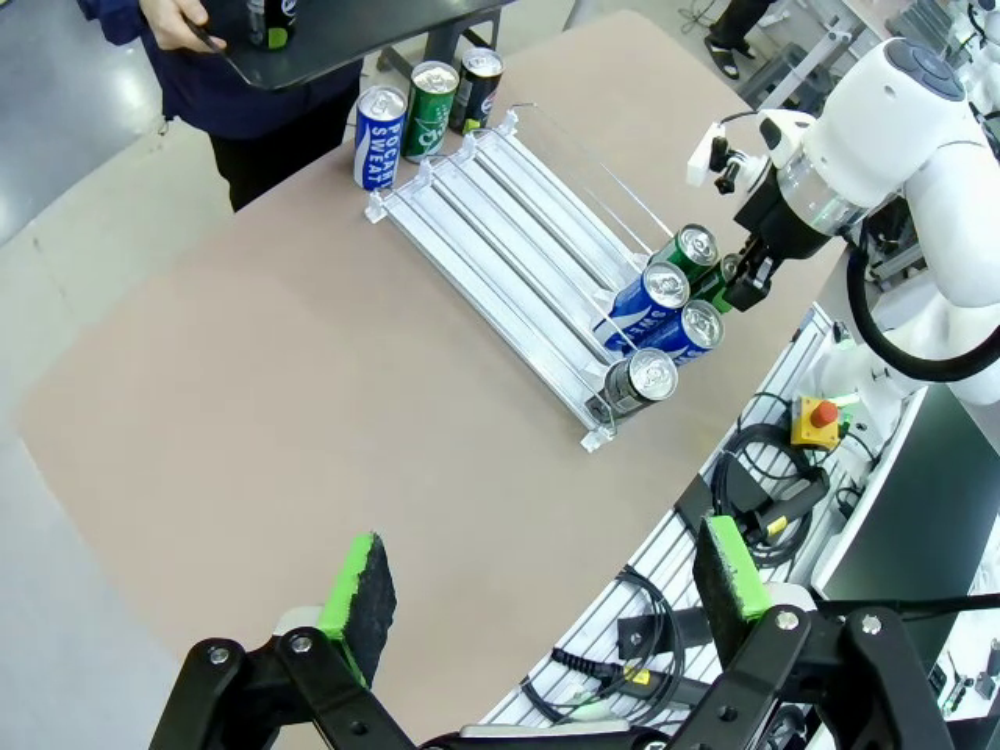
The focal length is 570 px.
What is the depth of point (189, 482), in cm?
50.9
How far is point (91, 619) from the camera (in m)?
1.11
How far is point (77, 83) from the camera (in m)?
1.48
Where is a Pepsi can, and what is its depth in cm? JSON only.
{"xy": [653, 297], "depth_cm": 53.0}
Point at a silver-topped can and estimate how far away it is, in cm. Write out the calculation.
Position in the image: (641, 382)
Opposite edges: (620, 361), (641, 408)
Span in the image = √((641 - 620)² + (408 - 361)²) = 51 px
Actual span ≈ 5.0 cm
Distance from the camera = focal length × actual span / span in the image = 570 × 5.0 / 51 = 55.9 cm
